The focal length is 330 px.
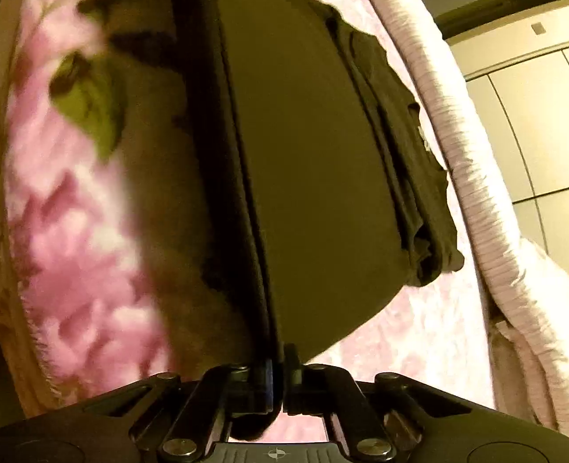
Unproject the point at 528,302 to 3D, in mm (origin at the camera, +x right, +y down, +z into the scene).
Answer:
(586, 149, 612)

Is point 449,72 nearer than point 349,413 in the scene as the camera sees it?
No

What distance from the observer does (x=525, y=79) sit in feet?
4.787

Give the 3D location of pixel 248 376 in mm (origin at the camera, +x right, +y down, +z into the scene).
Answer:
(-12, 46, 97)

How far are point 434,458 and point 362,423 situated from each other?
19 mm

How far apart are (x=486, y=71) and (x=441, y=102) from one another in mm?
1474

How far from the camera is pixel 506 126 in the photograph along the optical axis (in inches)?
62.81

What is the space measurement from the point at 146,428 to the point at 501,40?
2.420 meters

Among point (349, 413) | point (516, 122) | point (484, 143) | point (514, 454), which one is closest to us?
point (514, 454)

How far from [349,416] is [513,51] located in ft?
7.706

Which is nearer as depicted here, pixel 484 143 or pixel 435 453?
pixel 435 453

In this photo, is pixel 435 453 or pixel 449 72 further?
pixel 449 72

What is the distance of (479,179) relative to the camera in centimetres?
67.2

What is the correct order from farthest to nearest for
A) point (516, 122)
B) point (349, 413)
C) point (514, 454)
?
point (516, 122) > point (349, 413) > point (514, 454)

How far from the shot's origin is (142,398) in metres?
0.069

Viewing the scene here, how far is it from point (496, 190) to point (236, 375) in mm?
784

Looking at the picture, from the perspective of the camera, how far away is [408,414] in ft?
0.211

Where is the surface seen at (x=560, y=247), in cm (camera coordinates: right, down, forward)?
(163.0, 2.8, 143.0)

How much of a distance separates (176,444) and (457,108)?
0.854 metres

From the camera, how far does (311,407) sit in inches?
3.52

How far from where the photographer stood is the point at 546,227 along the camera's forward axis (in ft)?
4.888

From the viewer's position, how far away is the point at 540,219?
150.8 cm

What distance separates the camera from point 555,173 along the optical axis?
4.636ft
